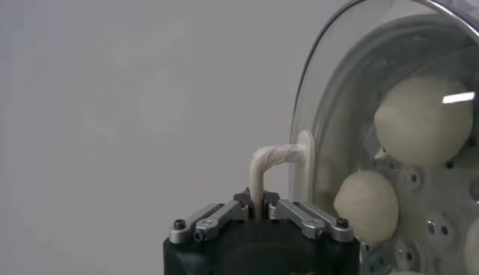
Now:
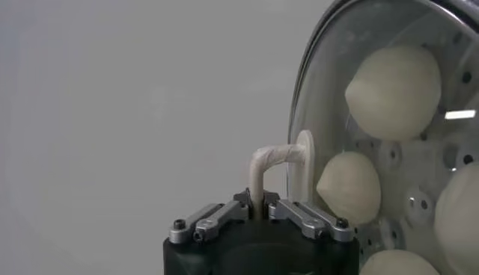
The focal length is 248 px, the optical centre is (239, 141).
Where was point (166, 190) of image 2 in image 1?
[176, 190]
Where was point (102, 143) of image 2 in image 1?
[118, 139]
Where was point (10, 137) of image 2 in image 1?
[29, 126]
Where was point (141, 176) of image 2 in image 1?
[153, 175]
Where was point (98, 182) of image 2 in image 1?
[110, 177]
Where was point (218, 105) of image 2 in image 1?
[234, 111]
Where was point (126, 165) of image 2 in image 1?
[139, 163]
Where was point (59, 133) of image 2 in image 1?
[76, 126]
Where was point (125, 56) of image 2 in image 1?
[147, 56]
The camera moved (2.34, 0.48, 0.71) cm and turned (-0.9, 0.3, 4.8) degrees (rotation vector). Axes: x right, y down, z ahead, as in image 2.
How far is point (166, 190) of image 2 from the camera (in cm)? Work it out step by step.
Match in image 1: (176, 190)
Lens distortion: small
Without the rotation = (176, 190) rotated by (0.9, -0.3, -4.8) degrees = (179, 191)
Disparity in x = 179 - 166 = 13 px
Pixels from centre = 179 - 239 = -60 px
Depth = (focal length * move right - pixels from centre * move ahead) / disparity = (248 * 2.34 - (-60) * 0.71) / 13 = (580.32 - (-42.6)) / 13 = 622.92 / 13 = 47.9 cm
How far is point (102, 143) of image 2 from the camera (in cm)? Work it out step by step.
Match in image 1: (118, 139)
Lens distortion: small
Without the rotation = (118, 139) rotated by (0.9, -0.3, -4.8) degrees = (116, 145)
Disparity in x = 116 - 102 = 14 px
Pixels from centre = 116 - 239 = -123 px
Depth = (focal length * move right - pixels from centre * move ahead) / disparity = (248 * 2.34 - (-123) * 0.71) / 14 = (580.32 - (-87.33)) / 14 = 667.65 / 14 = 47.7 cm
